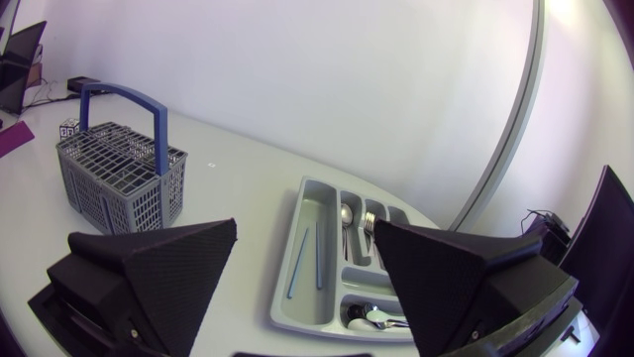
the surface at column 349, row 203 depth value:
53cm
the surface at column 188, row 149 ↔ the surface at column 278, row 315 distance:
51cm
the surface at column 256, row 101 range from camera:
76cm
